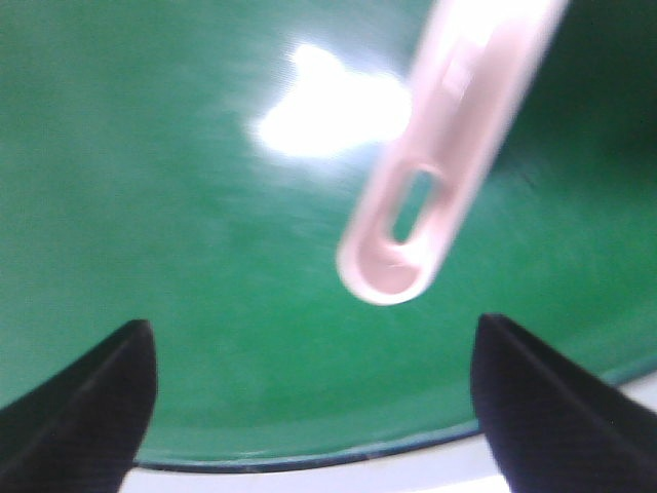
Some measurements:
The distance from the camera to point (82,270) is 30 cm.
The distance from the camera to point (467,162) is 16 cm.
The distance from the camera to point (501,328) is 11 cm.
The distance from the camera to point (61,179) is 28 cm.
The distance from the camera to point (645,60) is 18 cm.
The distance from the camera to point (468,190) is 17 cm.
